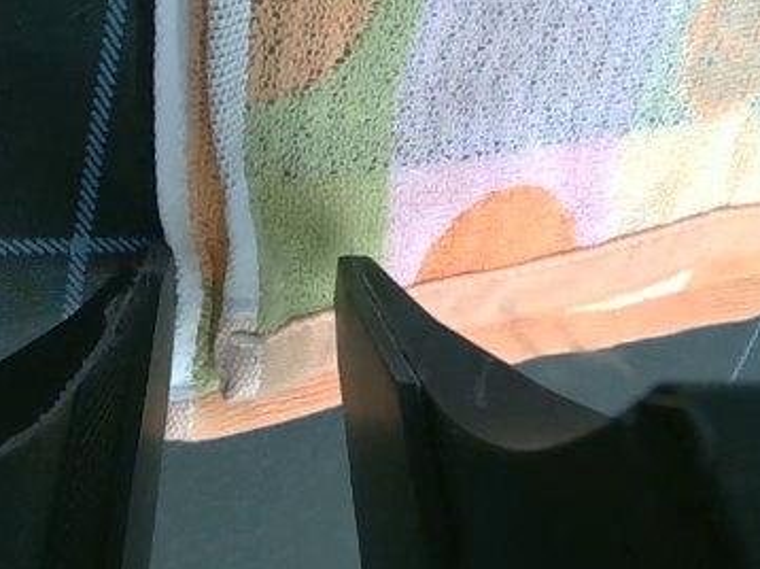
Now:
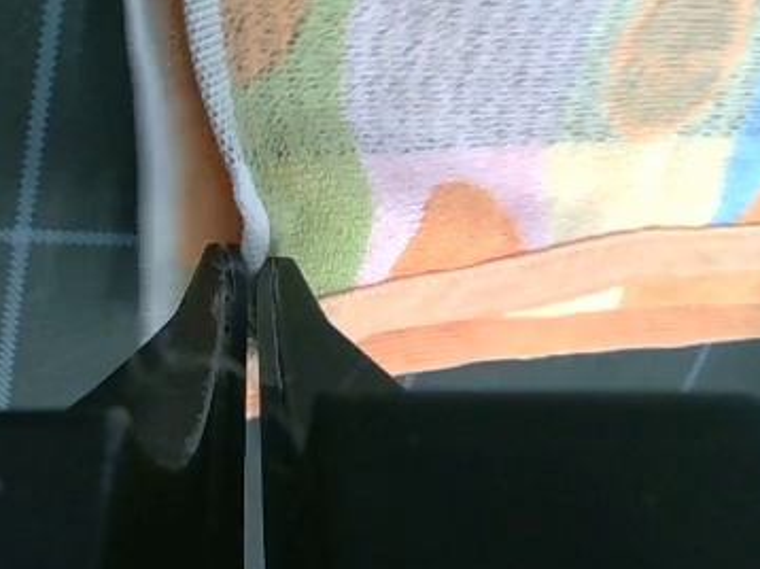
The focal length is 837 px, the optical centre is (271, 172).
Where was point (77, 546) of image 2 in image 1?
on the gripper
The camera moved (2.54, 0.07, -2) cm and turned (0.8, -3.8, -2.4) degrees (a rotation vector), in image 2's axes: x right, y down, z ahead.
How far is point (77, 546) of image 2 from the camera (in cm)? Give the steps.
Match in image 1: it moves with the camera, so can't triangulate
Estimated depth ≈ 3.4 cm
